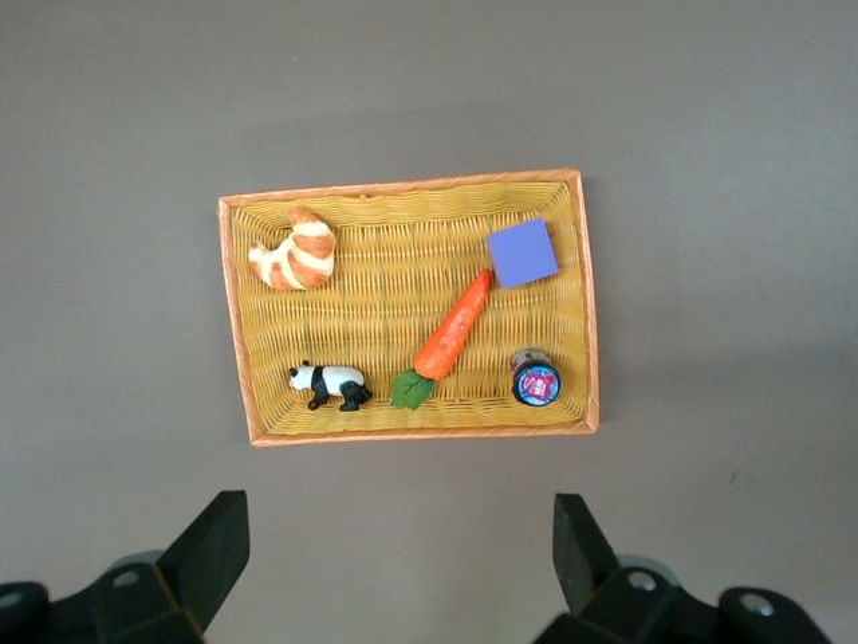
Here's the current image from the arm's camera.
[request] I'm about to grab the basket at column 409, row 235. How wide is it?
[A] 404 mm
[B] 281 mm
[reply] B
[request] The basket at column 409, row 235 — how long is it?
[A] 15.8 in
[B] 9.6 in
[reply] A
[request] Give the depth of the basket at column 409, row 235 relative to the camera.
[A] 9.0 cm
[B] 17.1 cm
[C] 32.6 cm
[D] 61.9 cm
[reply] D
